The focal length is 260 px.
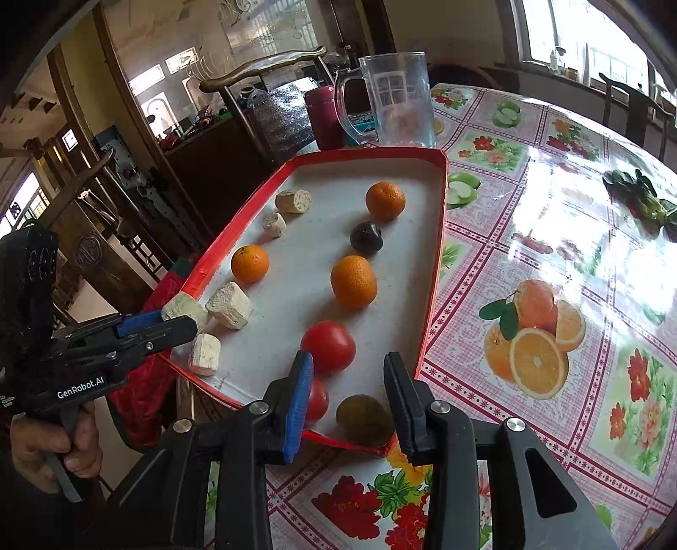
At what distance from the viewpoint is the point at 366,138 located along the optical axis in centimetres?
29.8

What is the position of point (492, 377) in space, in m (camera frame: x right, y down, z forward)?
(0.087, 0.051, 0.131)

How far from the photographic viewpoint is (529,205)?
0.21 m

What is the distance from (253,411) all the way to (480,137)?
1.384 ft

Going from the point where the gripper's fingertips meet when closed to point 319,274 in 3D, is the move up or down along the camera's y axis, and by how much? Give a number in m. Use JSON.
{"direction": "up", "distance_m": 0.050}

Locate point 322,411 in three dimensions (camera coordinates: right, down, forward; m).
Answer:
(-0.012, 0.064, 0.128)

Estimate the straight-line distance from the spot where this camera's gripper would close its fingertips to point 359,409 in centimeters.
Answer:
2.5

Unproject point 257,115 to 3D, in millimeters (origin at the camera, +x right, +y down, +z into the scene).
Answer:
(-237, -475, 556)

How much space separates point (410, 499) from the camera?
101 mm

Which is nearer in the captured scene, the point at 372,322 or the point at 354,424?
the point at 354,424

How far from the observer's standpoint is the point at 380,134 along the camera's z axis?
29.0cm

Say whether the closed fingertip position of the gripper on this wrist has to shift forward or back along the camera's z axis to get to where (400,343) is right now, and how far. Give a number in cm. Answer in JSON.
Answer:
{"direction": "forward", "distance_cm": 2.9}

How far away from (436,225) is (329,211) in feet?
0.37

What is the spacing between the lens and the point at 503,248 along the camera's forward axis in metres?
0.18

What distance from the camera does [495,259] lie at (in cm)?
18.2

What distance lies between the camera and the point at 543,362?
124 millimetres

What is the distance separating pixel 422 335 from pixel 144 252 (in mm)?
2242

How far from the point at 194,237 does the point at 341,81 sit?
110.1 centimetres

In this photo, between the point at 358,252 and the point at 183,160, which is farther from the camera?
the point at 183,160

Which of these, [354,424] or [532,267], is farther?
[532,267]

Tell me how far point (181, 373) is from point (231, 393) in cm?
3.8

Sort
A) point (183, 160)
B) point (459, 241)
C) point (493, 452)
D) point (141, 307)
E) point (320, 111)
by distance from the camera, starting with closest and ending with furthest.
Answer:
point (493, 452)
point (459, 241)
point (320, 111)
point (141, 307)
point (183, 160)

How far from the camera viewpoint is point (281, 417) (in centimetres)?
7.5

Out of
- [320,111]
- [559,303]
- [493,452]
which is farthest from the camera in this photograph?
[320,111]

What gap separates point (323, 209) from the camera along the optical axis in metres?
0.27

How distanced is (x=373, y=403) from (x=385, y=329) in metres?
0.06

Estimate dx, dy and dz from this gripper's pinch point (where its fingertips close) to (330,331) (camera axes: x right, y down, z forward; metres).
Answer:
(-0.010, -0.014, 0.015)
